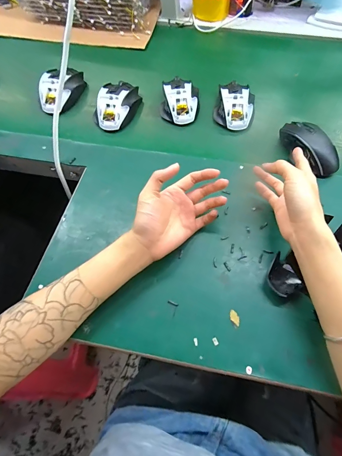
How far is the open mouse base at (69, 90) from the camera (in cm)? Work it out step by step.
Endpoints: (38, 86), (87, 86)
Real size ~ 9.6 cm
Size in the image = 87 - 38 = 49 px
Focal length ~ 270 px
Depth = focal length * real size / size in the image = 270 * 9.6 / 49 = 52.9 cm
